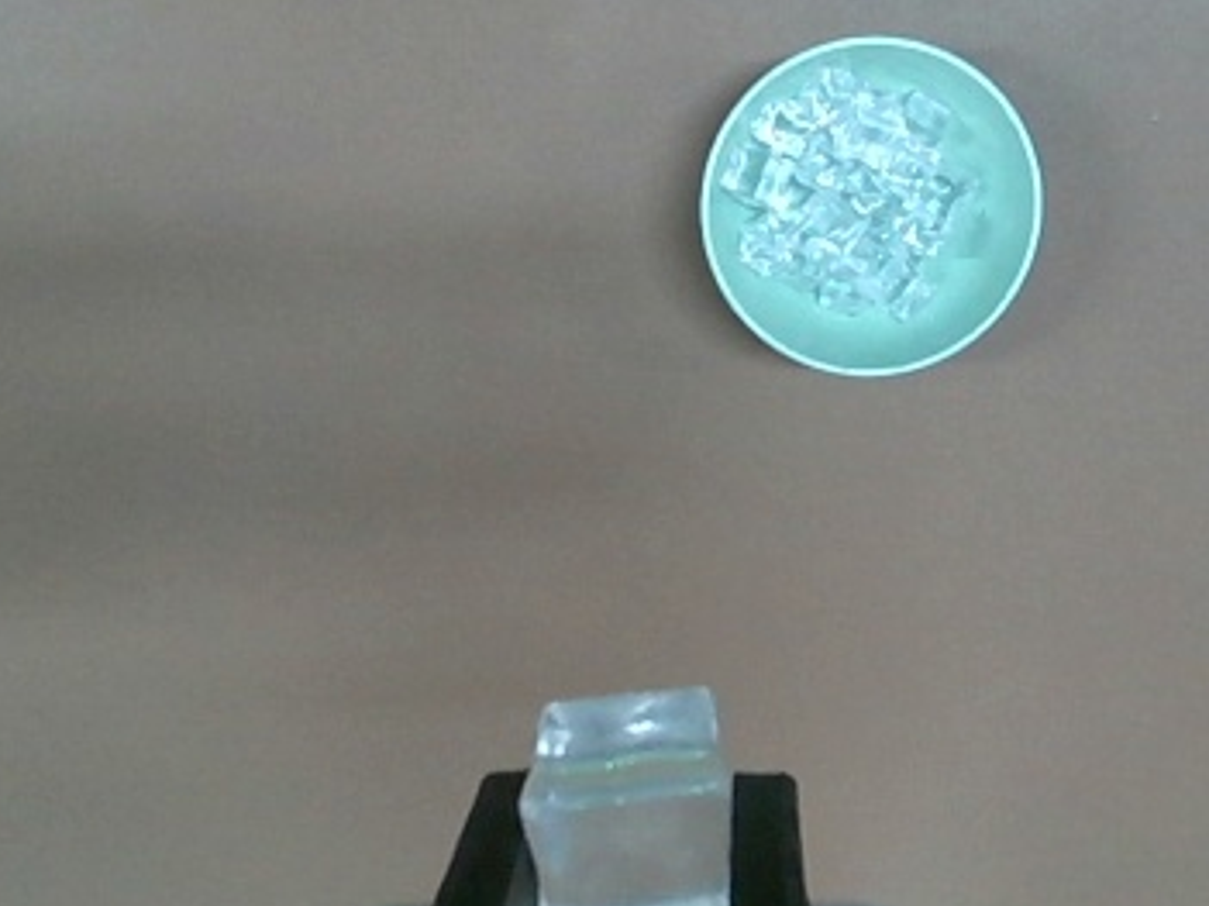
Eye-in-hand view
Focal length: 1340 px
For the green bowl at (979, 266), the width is 13.6 cm.
